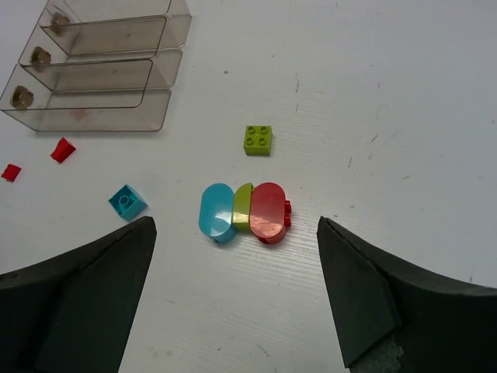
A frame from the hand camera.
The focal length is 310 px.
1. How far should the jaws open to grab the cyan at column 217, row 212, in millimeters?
38 mm.
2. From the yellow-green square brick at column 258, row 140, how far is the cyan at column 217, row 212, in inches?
4.1 in.
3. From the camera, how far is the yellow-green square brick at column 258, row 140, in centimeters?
37.3 cm.
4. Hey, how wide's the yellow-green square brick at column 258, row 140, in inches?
1.3 in.
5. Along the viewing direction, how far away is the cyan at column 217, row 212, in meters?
0.339 m.
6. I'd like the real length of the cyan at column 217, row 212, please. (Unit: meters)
0.067 m.
